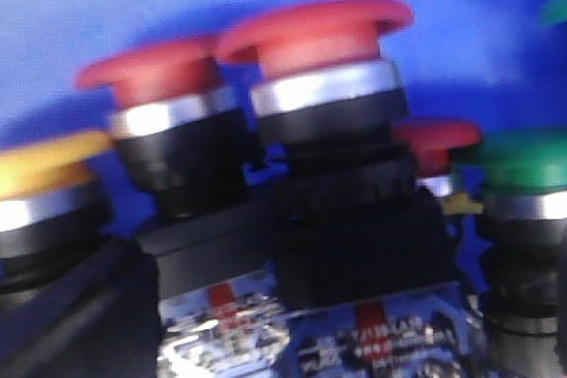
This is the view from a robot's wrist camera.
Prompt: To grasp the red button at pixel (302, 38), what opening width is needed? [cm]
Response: It measures about 1.1 cm.

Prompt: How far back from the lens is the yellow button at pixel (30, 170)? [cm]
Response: Estimated at 13.4 cm.

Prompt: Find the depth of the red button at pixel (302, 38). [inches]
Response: Close to 4.8 in.

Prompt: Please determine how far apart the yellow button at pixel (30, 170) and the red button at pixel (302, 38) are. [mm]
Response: Somewhere around 60 mm.

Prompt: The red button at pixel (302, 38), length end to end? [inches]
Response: I'd say 1.4 in.

